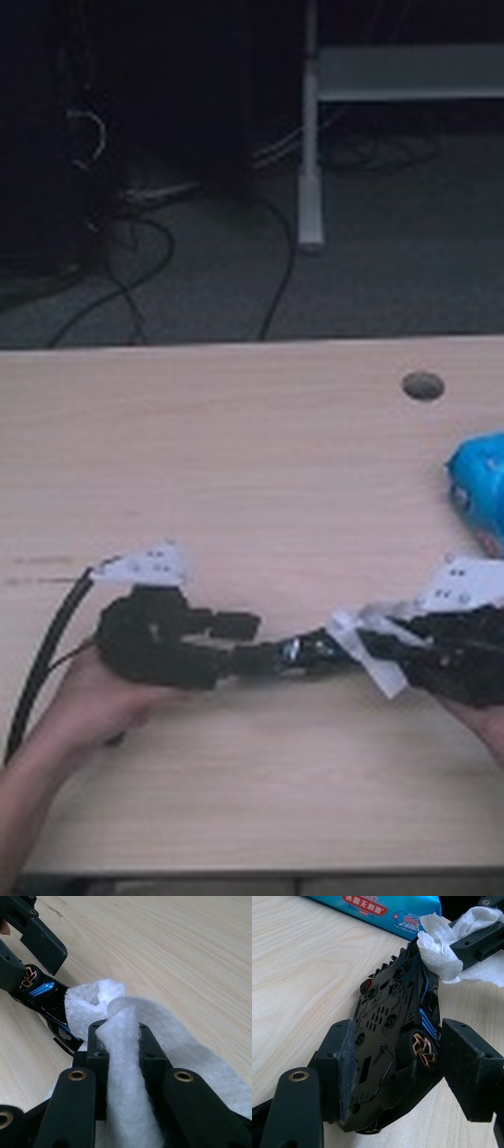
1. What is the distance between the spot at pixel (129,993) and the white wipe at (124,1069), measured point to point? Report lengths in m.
about 0.160 metres
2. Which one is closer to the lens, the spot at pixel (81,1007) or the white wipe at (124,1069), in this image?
the white wipe at (124,1069)
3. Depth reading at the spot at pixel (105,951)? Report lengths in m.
about 0.271 metres
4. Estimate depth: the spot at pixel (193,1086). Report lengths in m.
about 0.067 metres
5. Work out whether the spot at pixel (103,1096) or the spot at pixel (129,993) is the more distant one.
the spot at pixel (129,993)
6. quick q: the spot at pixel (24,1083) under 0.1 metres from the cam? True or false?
false
